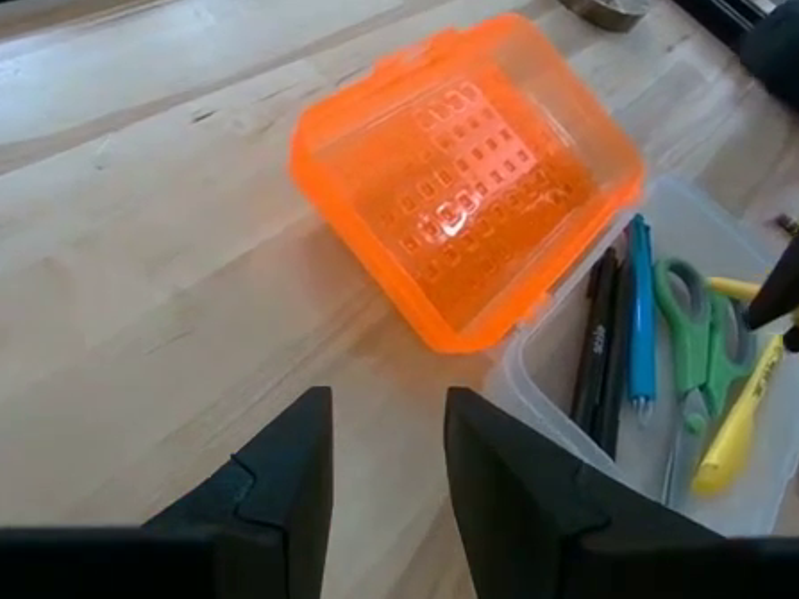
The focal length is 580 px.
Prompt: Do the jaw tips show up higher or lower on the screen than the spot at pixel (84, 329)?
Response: The jaw tips are lower in the image.

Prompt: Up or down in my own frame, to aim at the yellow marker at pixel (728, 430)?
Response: Move the hand down.

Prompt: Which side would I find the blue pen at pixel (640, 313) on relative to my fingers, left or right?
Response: Right, that's it.

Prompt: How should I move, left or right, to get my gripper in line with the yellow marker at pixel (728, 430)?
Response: Should be right.

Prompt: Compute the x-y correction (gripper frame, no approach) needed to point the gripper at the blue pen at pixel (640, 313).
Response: Move 0.152 m to the right and 0.049 m down.

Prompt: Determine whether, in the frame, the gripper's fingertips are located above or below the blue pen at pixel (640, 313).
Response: The gripper's fingertips appear below the blue pen at pixel (640, 313) in the frame.

